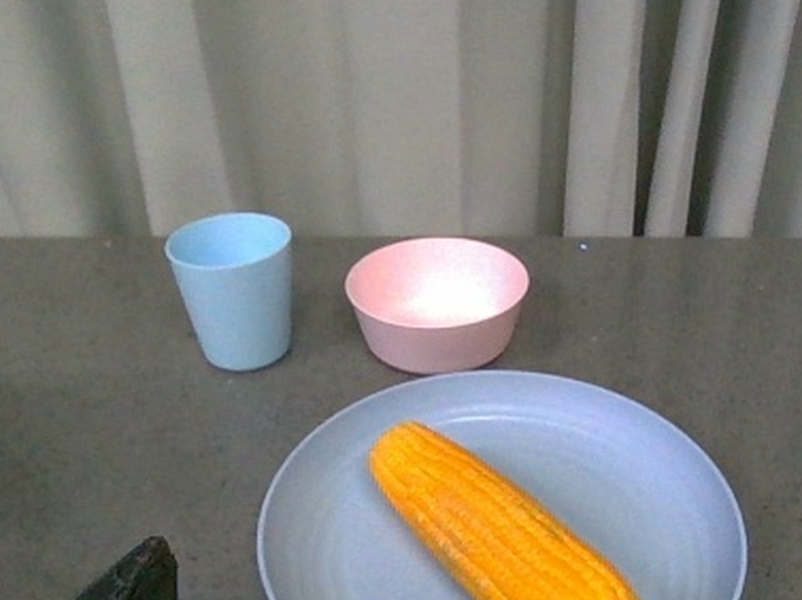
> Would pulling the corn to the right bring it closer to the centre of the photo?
No.
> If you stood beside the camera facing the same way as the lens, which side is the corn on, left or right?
Right.
